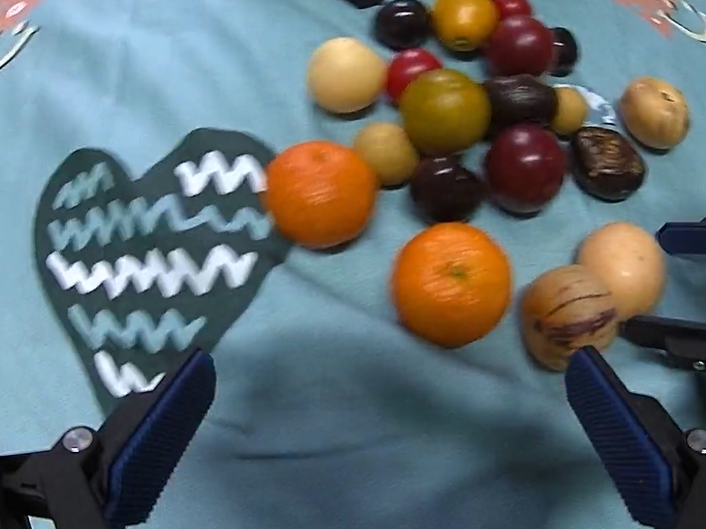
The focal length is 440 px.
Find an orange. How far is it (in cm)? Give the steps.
Pixel: (450, 272)
Edges: (397, 257), (505, 311)
Span in the image = sqrt((505 - 397)^2 + (311 - 257)^2) = 121 px
Actual span: about 4.3 cm
Depth = focal length * actual span / span in the image = 440 * 4.3 / 121 = 15.6 cm
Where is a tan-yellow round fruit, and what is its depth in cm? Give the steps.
Pixel: (347, 71)
Edges: (323, 108), (366, 44)
Span in the image = sqrt((366 - 323)^2 + (108 - 44)^2) = 77 px
Actual span: about 3.6 cm
Depth = focal length * actual span / span in the image = 440 * 3.6 / 77 = 20.6 cm
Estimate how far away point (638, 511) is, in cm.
6.3
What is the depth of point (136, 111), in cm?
19.9
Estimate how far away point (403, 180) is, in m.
0.19
